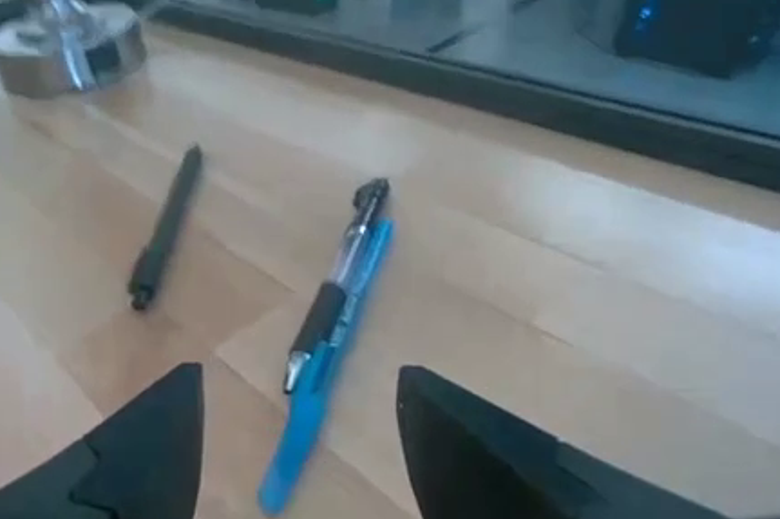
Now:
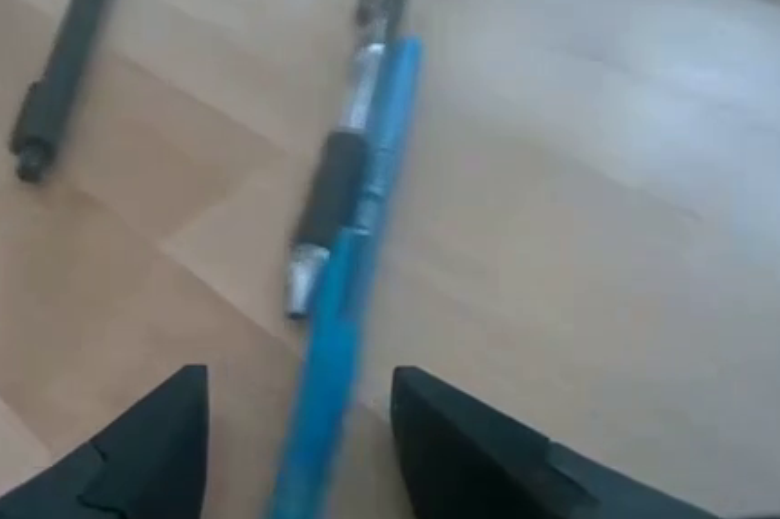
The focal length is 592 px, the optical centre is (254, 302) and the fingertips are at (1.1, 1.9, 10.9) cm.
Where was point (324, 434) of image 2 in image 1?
[298, 456]
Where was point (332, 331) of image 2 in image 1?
[307, 401]
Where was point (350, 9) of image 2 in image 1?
[351, 200]
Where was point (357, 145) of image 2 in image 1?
[338, 291]
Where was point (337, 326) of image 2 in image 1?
[311, 398]
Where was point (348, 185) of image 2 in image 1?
[330, 316]
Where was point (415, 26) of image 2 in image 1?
[394, 209]
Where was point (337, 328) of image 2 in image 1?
[311, 399]
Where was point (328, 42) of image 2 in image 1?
[333, 222]
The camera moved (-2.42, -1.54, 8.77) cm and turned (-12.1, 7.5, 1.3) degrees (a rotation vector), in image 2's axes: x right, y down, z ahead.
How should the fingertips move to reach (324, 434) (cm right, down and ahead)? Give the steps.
Same point in image 1: (298, 456)
Lens distortion: small
With the camera's turn undone = (298, 456) rotated by (12.1, -7.5, -1.3) degrees = (222, 327)
Shift in y = 327 − 434 = -107 px
Pixels from centre = 327 − 302 = 25 px
Depth = (focal length × move down − pixels from centre × move ahead) ÷ shift = (592 × (-1.54) − 25 × 8.77) ÷ (-107) = (-911.68 − 219.25) ÷ (-107) = -1130.93 ÷ (-107) = 10.6 cm
Right of the camera = (x − centre x) × depth ÷ focal length = (324 − 254) × 10.6 ÷ 592 = 1.3 cm
Down from the camera = (y − centre y) × depth ÷ focal length = (434 − 302) × 10.6 ÷ 592 = 2.4 cm
From the fingertips = (right, down, depth) − fingertips = (1.3, 2.4, 10.6) − (1.1, 1.9, 10.9) = (0.2, 0.5, -0.3) cm
Between the fingers? yes
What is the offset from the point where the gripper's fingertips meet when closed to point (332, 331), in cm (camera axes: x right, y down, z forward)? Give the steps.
Same point in image 1: (307, 401)
Lens distortion: small
With the camera's turn undone = (307, 401) rotated by (12.1, -7.5, -1.3) degrees = (230, 274)
Shift in x = 230 − 332 = -102 px
Pixels from centre = 230 − 254 = -24 px
Depth = (focal length × move right − pixels from centre × move ahead) ÷ shift = (592 × (-2.42) − (-24) × 8.77) ÷ (-102) = (-1432.64 − (-210.48)) ÷ (-102) = -1222.16 ÷ (-102) = 12.0 cm
Right of the camera = (x − centre x) × depth ÷ focal length = (332 − 254) × 12.0 ÷ 592 = 1.6 cm
Down from the camera = (y − centre y) × depth ÷ focal length = (331 − 302) × 12.0 ÷ 592 = 0.6 cm
From the fingertips = (right, down, depth) − fingertips = (1.6, 0.6, 12.0) − (1.1, 1.9, 10.9) = (0.5, -1.3, 1.1) cm
Between the fingers? maybe
